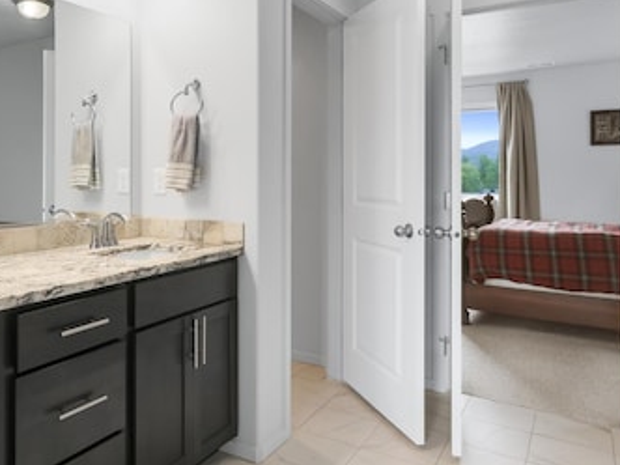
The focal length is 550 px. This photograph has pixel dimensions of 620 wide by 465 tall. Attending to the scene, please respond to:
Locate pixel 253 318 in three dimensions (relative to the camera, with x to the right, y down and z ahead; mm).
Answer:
(-251, 352, 2344)

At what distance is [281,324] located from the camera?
8.29 ft

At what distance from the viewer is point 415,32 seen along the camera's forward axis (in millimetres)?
2459

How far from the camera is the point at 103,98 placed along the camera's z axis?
7.61 feet

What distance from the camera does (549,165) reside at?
763cm

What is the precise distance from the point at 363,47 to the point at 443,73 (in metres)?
0.43

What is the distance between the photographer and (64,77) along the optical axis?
2.12 m

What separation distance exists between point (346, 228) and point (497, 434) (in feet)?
3.83

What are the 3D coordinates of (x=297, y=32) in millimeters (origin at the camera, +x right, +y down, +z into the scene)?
(-87, -1262, 3451)

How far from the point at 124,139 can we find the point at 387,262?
4.50 ft

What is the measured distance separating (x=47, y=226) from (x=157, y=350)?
0.73 m

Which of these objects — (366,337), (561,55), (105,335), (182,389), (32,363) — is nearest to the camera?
(32,363)

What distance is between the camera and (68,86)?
7.04 feet

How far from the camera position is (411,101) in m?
2.53

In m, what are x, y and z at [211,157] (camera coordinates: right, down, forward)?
(-0.43, -0.32, 2.35)

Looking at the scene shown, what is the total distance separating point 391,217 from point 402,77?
644 millimetres

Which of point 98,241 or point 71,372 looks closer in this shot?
point 71,372

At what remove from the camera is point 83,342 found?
154 centimetres

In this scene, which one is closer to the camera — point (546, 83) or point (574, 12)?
point (574, 12)

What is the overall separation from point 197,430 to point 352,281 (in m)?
1.31

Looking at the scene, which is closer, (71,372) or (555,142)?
(71,372)

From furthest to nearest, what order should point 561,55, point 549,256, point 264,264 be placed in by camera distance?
point 561,55
point 549,256
point 264,264

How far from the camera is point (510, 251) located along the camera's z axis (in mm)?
4783
